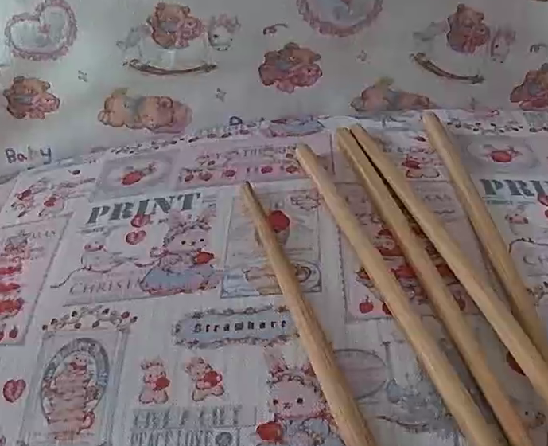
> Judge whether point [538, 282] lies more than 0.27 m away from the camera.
no
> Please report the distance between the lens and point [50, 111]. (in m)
0.235 m
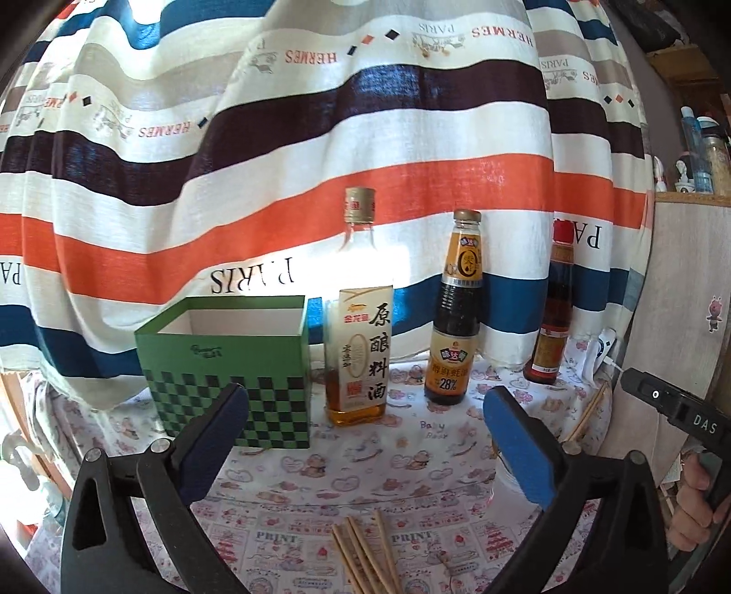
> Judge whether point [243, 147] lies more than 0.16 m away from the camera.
yes
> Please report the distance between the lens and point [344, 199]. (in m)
0.284 m
